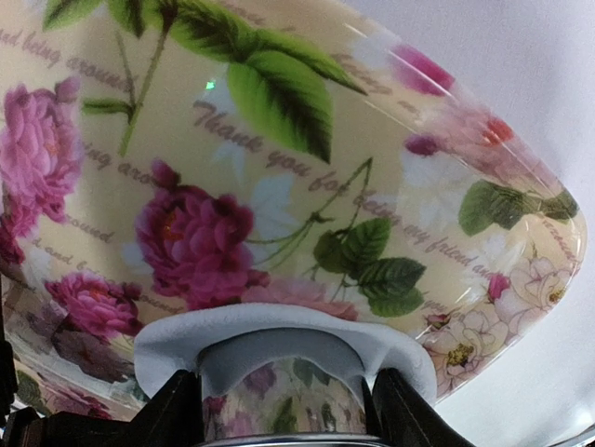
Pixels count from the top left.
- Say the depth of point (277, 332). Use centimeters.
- Point (277, 332) sits about 8 centimeters away.
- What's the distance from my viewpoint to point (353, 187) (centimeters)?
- Point (353, 187) sits about 7 centimeters away.
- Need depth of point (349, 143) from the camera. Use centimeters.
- Looks like 6 centimeters.
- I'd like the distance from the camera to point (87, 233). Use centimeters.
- Depth: 7 centimeters.
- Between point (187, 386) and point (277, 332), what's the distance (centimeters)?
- ~3 centimeters
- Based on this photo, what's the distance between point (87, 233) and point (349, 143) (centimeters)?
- About 7 centimeters, straight-line.
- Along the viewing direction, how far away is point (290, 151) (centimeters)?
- 6 centimeters from the camera.
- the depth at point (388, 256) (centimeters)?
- 7 centimeters, roughly.
